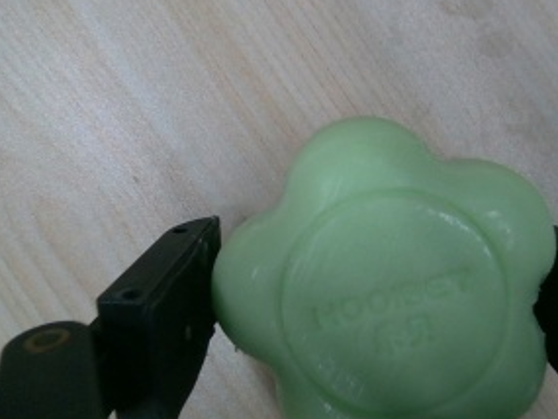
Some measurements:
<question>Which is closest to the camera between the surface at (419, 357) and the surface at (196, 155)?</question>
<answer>the surface at (419, 357)</answer>
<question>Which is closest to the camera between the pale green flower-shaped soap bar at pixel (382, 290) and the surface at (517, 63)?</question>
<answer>the pale green flower-shaped soap bar at pixel (382, 290)</answer>
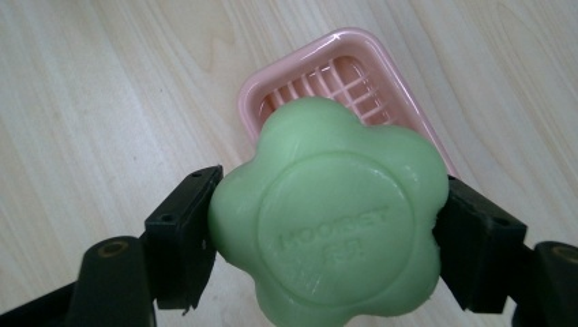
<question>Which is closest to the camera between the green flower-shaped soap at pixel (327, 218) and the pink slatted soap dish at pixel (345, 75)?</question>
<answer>the green flower-shaped soap</answer>
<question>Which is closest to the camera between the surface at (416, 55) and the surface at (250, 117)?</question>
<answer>the surface at (250, 117)</answer>
